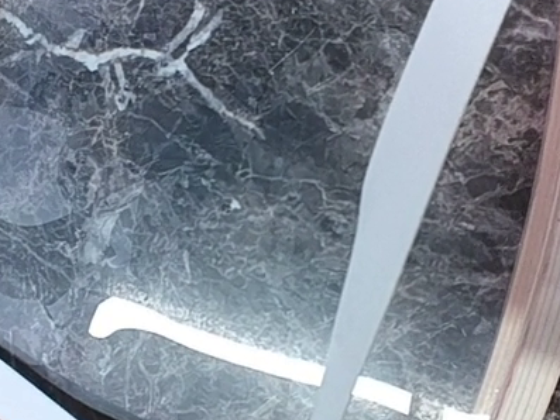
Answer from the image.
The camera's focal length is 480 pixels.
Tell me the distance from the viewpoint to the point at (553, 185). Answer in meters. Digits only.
0.128
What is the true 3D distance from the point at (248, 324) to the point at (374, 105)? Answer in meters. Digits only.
0.090
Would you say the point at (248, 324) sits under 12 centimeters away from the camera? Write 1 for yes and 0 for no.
0
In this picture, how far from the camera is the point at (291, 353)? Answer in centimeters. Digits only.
16.9
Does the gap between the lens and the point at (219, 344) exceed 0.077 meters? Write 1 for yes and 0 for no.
1
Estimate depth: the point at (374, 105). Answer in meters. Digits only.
0.148
